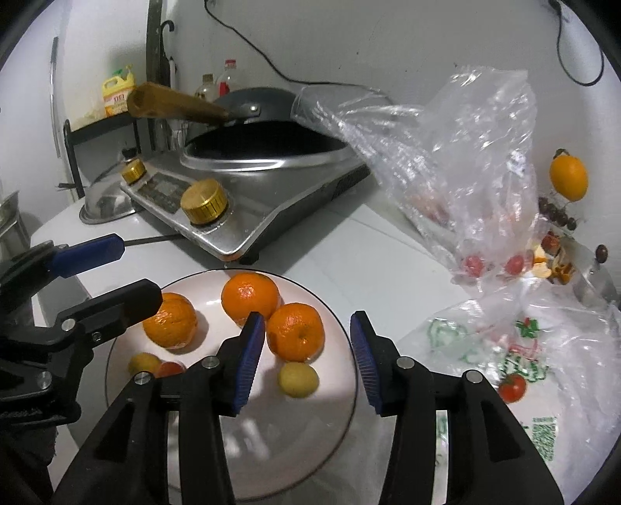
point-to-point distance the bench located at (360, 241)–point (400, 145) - 155 millimetres.
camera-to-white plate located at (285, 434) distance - 118 millimetres.
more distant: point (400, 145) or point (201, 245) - Point (400, 145).
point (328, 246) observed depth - 284 millimetres.
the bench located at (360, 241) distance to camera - 295 millimetres.
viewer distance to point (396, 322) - 198 millimetres.
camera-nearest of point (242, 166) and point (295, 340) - Point (295, 340).
